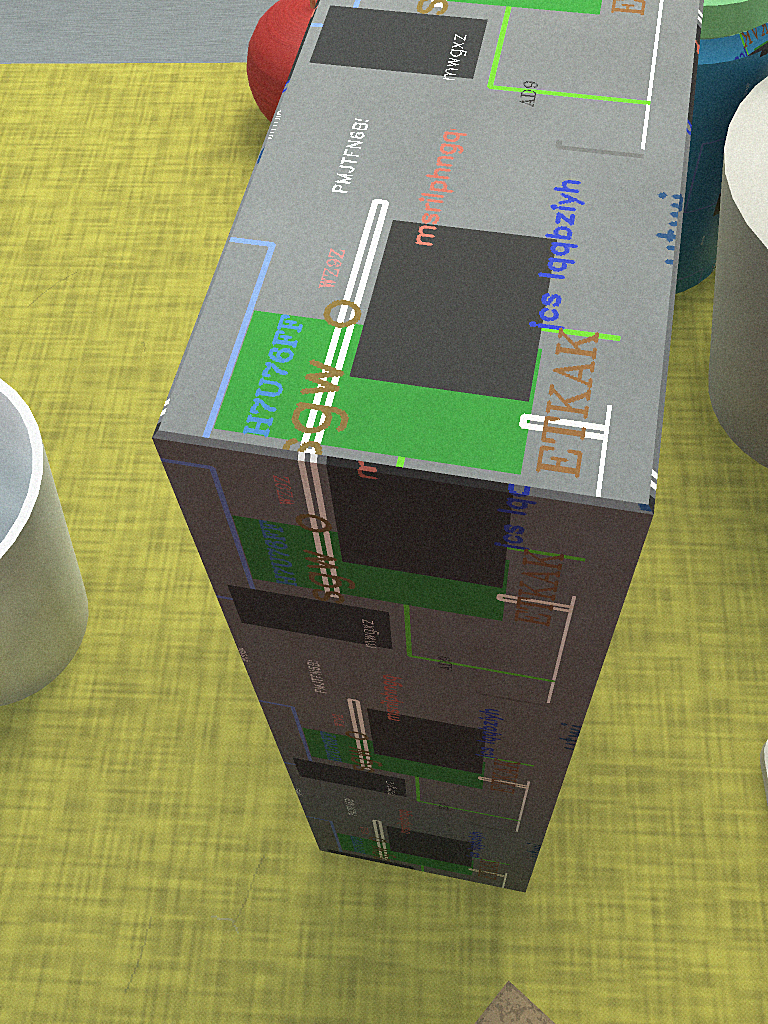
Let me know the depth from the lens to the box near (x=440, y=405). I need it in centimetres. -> The box near (x=440, y=405) is at a depth of 13.8 centimetres.
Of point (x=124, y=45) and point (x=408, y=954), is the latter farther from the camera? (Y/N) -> N
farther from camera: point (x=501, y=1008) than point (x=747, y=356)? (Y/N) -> N
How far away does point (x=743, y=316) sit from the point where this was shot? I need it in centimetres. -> Point (x=743, y=316) sits 34.1 centimetres from the camera.
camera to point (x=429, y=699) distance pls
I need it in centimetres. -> From the lens, point (x=429, y=699) is about 19.9 centimetres away.
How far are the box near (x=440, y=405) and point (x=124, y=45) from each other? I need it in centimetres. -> Straight-line distance, the box near (x=440, y=405) to point (x=124, y=45): 205.5 centimetres.
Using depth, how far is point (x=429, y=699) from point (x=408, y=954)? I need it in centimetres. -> The straight-line distance between point (x=429, y=699) and point (x=408, y=954) is 15.1 centimetres.
